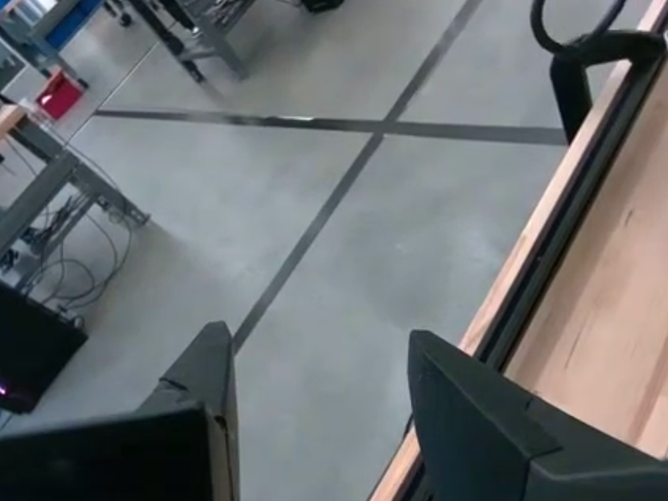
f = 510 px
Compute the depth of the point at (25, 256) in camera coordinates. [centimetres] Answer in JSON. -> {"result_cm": 281.8}
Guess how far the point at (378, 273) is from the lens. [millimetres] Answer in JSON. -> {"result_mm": 1717}
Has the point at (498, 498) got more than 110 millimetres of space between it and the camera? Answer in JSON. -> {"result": false}
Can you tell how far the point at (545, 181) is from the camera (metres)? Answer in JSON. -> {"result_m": 1.577}
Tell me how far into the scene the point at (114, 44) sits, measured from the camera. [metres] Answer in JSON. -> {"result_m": 5.104}
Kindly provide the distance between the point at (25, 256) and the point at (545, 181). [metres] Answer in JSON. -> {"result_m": 2.700}
